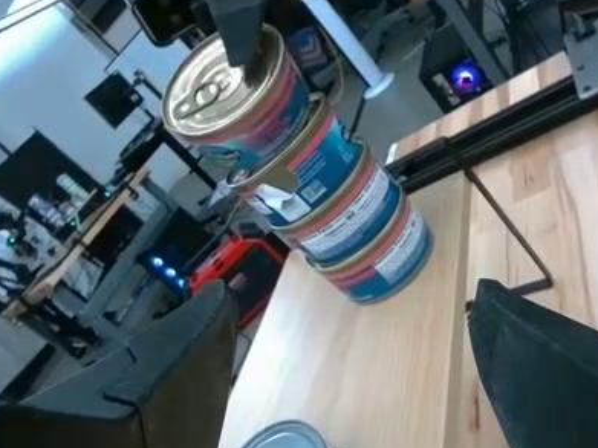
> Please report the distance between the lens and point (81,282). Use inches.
137.8 inches
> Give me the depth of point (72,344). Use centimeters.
344.2 centimeters
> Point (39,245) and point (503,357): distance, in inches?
148.6 inches
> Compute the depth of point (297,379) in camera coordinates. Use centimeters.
34.2 centimeters
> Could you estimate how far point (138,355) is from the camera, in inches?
2.8 inches
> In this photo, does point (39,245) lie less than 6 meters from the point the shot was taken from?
Yes
